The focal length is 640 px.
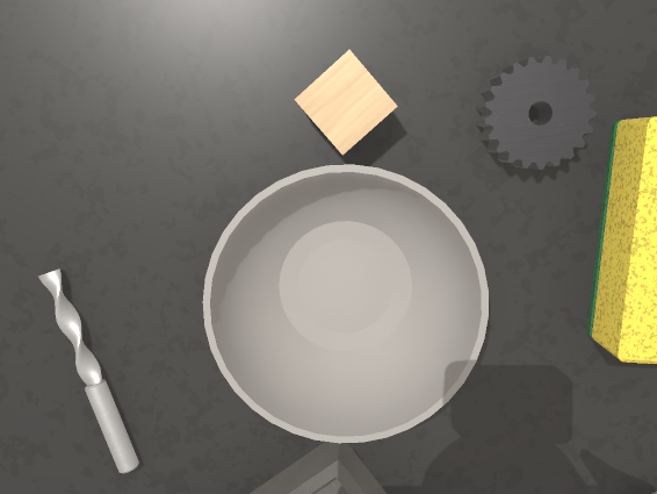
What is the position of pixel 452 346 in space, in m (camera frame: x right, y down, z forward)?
(0.055, 0.045, 0.286)

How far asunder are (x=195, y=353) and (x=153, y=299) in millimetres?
34

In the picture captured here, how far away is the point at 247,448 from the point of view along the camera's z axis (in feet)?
1.076

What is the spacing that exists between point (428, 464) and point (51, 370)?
19.6 centimetres

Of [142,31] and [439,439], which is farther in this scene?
[439,439]

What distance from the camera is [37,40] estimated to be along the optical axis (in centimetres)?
29.9

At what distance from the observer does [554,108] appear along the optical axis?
0.278 m

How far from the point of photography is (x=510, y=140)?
281mm

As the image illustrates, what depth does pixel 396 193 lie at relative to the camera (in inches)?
10.95

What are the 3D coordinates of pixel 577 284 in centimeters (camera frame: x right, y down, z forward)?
(12.1, 1.8, 31.1)

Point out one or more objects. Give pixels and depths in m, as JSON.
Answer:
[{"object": "gear", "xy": [551, 106], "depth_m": 0.278}, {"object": "cube", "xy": [346, 102], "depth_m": 0.270}, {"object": "bowl", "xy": [346, 303], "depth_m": 0.311}, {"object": "sponge", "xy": [655, 244], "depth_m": 0.267}]

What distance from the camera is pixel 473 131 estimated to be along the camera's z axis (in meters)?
0.301

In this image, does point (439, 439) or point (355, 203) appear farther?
point (439, 439)

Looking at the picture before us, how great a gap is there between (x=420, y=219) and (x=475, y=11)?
0.099 meters

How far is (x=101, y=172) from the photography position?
0.308 m

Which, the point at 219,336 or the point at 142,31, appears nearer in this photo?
the point at 219,336

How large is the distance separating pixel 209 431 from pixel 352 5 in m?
0.219

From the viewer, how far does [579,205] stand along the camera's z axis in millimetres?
305
